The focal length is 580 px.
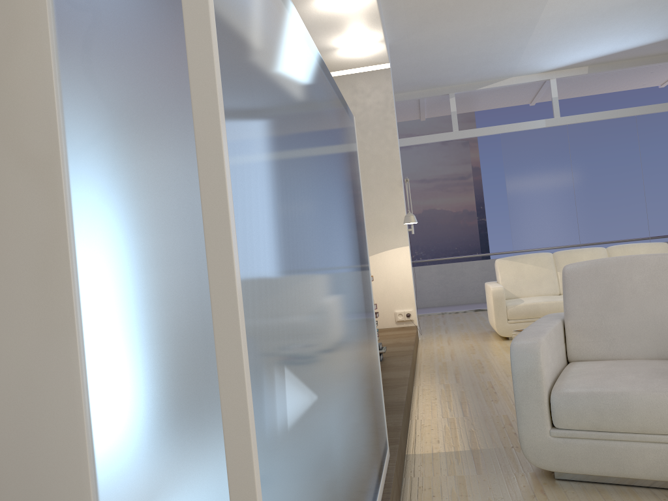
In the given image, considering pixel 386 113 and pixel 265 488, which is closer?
pixel 265 488

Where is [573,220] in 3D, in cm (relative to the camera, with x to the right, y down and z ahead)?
(367, -47, 888)

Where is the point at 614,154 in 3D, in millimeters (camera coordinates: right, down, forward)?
(4261, -1453, 8798)

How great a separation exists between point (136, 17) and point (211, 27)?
4.2 inches

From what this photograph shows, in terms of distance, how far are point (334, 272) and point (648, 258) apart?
1.95 metres

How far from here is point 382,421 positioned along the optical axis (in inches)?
88.1

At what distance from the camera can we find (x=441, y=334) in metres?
6.94

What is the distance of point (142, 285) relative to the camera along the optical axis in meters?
0.75

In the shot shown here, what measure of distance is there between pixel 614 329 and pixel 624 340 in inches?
2.5

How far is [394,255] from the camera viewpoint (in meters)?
6.73

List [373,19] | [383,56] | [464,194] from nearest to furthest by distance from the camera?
[373,19] < [383,56] < [464,194]

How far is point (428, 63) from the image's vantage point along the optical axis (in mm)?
7964

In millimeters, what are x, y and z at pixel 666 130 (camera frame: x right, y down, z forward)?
(4987, -1806, 8680)

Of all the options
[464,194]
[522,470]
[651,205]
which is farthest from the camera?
[464,194]

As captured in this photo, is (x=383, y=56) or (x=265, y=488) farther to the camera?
(x=383, y=56)

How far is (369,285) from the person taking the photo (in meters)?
2.28

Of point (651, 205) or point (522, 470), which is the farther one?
point (651, 205)

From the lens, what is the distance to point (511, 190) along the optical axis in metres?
9.04

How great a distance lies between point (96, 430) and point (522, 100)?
10.5m

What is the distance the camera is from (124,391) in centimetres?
76

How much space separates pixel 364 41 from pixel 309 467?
5628 millimetres

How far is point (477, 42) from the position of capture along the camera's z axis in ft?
24.0

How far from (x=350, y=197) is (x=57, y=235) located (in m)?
1.30
